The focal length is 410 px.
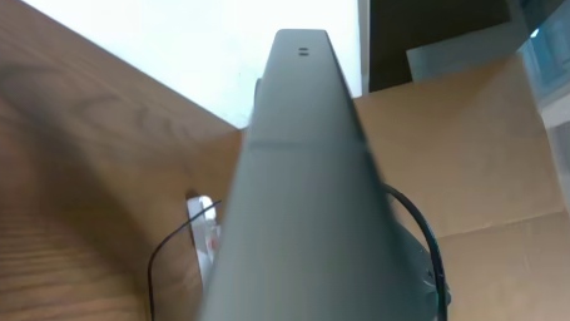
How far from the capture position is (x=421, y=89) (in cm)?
110.4

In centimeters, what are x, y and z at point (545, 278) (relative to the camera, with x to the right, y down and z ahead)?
(65.5, 29.7, 97.0)

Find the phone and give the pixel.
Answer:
[302,228]

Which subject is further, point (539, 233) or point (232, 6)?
point (539, 233)

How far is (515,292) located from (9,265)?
3.491ft

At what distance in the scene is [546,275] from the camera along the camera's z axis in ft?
3.182

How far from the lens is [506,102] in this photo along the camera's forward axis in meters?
1.036

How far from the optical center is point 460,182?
104.1 cm

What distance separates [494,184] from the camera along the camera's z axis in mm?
1019

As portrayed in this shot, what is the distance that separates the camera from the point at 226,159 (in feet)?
3.385

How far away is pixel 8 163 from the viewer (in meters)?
0.377

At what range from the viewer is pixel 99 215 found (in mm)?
483

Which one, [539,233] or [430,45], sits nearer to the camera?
[539,233]

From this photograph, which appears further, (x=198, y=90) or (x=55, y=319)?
(x=198, y=90)

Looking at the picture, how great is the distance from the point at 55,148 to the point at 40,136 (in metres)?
0.022

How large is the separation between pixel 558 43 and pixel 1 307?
4368mm

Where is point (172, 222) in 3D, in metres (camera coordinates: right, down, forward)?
(-0.180, 0.100, 0.659)

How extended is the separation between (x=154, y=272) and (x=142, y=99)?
0.278 m
